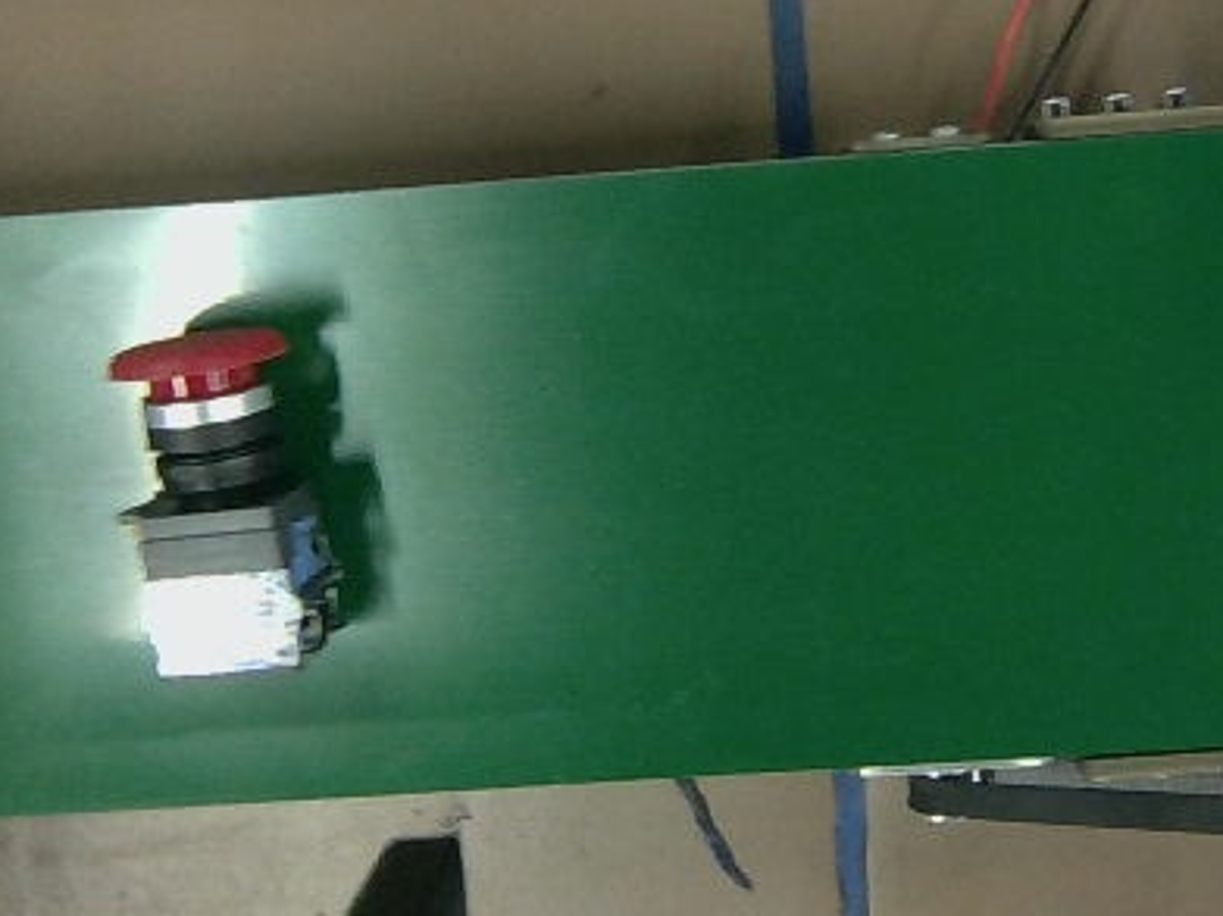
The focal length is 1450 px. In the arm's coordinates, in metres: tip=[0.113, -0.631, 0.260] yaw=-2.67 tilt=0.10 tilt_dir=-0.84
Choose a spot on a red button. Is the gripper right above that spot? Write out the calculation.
Red button: pixel (204, 364)
Spot straight below the gripper: (863, 562)
Offset right in the image ≈ -0.151 m
Offset up in the image ≈ 0.051 m
Image right, in the arm's axes = (cos(yaw), sin(yaw)) = (cos(-2.67), sin(-2.67)) = (-0.891, -0.454)
Image up, in the arm's axes = (-sin(yaw), cos(yaw)) = (0.454, -0.891)
Move = offset right × image right + offset up × image up = -0.151 × (-0.891, -0.454) + 0.051 × (0.454, -0.891) = (0.158, 0.023) m
Target = tip + move = (0.113, -0.631) + (0.158, 0.023) = (0.271, -0.608) m
Length of the move = √(0.158² + 0.023²) = 0.160 m
Lined up (within 0.02 m)? 0.160 ≥ 0.02, so no
